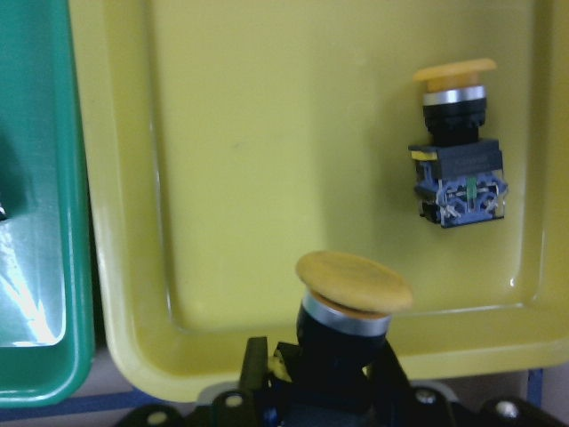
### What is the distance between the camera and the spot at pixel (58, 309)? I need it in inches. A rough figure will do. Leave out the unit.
9

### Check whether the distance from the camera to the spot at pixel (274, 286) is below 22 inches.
yes

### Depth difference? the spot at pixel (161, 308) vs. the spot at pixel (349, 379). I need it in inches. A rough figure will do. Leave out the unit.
3

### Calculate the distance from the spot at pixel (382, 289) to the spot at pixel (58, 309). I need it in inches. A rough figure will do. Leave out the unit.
7

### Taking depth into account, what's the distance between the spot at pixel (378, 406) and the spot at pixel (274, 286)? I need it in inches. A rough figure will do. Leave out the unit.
4

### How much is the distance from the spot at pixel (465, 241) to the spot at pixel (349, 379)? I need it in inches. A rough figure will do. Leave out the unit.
5

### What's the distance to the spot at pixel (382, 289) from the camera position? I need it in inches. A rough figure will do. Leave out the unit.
5

